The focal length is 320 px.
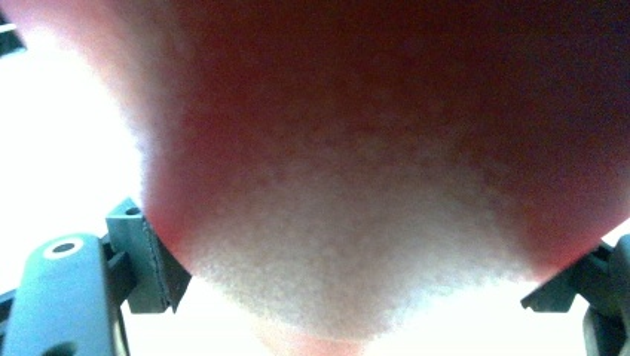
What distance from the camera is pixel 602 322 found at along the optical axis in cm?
6.7

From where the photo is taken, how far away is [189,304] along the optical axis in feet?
0.548
